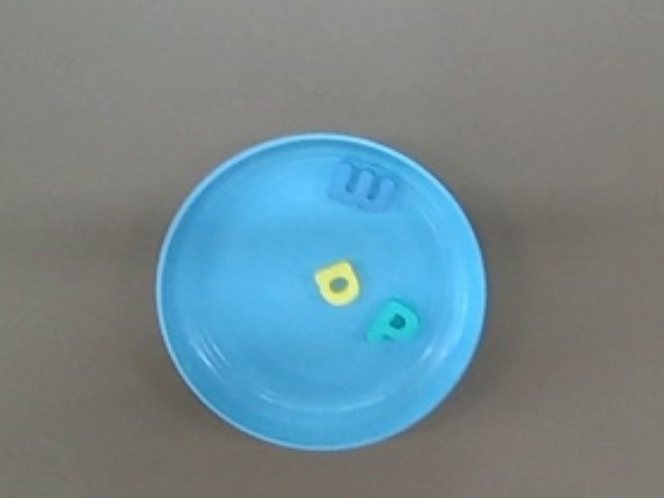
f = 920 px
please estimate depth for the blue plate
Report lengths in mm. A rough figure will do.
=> ~573 millimeters.
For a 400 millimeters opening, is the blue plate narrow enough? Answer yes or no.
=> Yes.
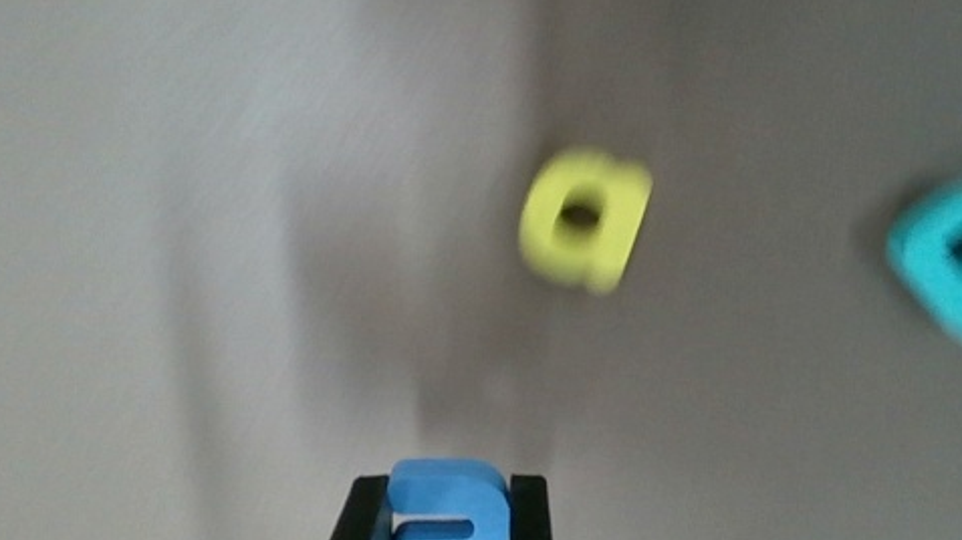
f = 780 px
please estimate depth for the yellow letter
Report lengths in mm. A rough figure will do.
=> ~171 millimeters.
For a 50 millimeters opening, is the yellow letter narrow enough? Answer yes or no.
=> Yes.
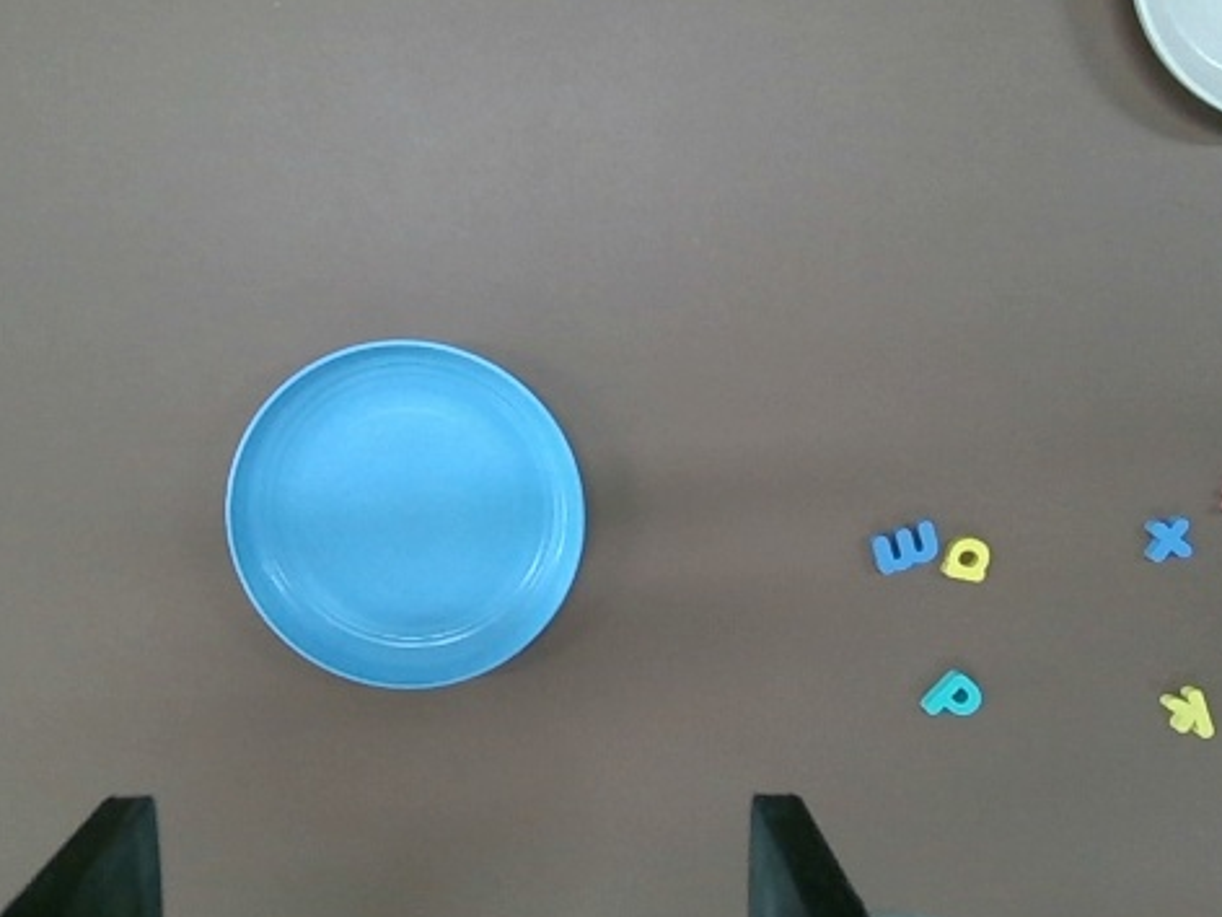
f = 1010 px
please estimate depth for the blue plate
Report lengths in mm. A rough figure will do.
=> ~575 millimeters.
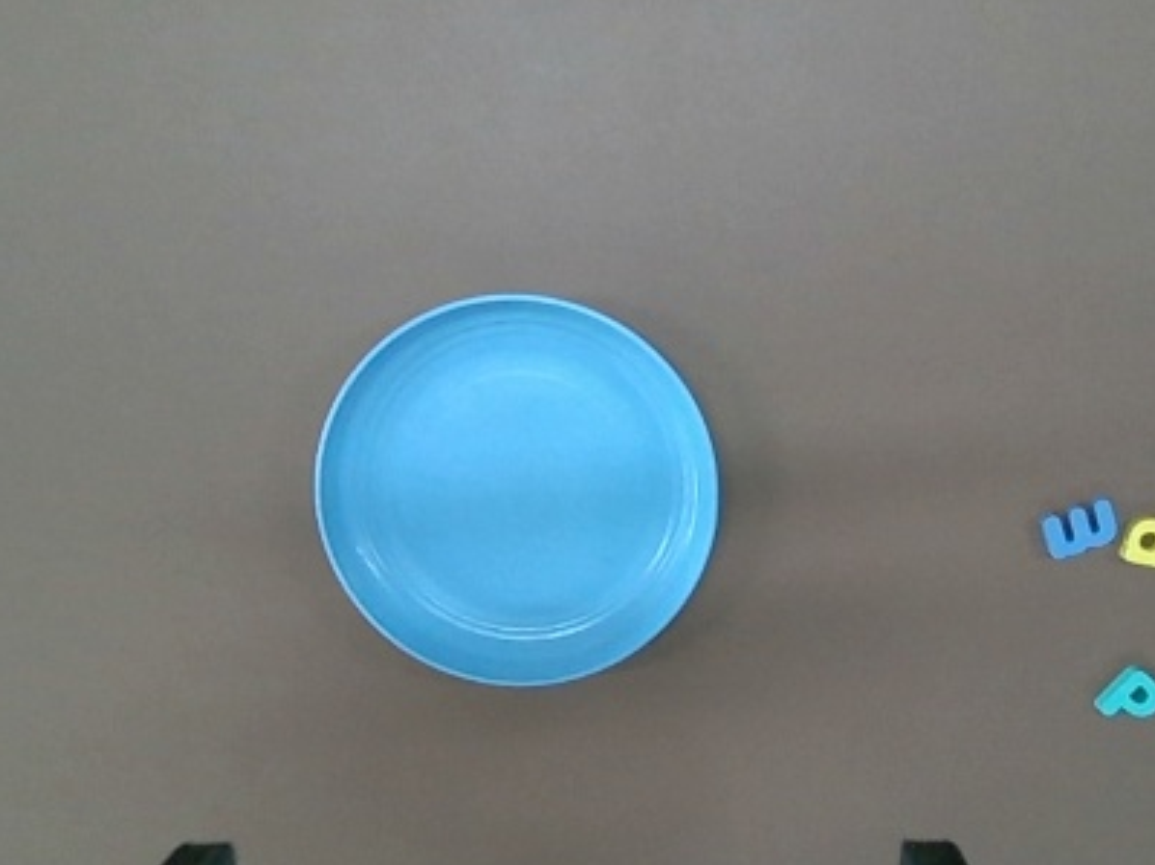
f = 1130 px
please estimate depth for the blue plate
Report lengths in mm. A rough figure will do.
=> ~571 millimeters.
